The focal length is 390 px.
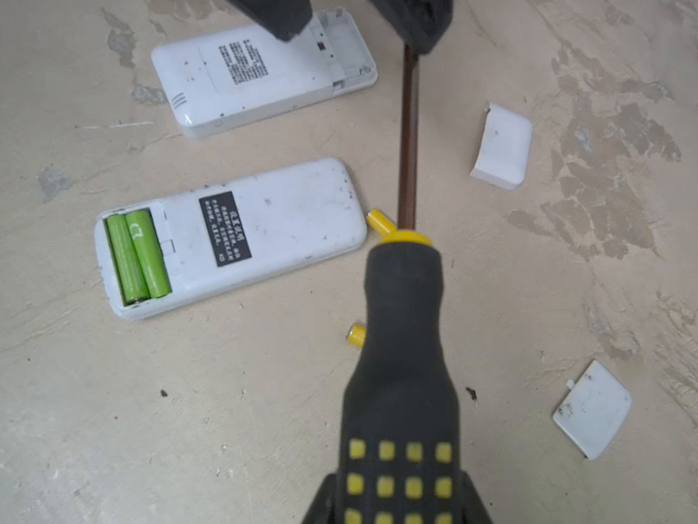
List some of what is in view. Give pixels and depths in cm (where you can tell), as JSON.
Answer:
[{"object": "black-and-yellow screwdriver", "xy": [402, 356]}, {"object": "white remote control", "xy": [266, 236], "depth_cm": 21.7}]

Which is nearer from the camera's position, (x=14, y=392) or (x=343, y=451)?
(x=343, y=451)

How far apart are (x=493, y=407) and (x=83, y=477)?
208 mm

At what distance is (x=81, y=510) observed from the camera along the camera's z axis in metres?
0.190

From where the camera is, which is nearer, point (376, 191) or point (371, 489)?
point (371, 489)

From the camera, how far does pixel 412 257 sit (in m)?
0.088

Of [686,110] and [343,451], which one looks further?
[686,110]

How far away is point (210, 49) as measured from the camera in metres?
0.246

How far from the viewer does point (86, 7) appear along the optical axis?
0.873 feet

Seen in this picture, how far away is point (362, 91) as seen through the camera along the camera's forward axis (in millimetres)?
273

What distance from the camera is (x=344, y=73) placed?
0.263 metres

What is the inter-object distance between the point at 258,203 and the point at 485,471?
7.34 inches

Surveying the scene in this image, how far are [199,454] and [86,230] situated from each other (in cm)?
12.5

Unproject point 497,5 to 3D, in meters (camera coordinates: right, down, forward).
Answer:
(0.121, -0.193, 0.312)

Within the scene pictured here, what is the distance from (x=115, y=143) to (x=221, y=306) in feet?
0.352

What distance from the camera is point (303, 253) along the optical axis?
0.218m

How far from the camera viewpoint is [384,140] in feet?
0.862

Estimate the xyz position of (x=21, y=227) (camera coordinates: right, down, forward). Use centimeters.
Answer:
(-16.5, -1.6, 22.4)
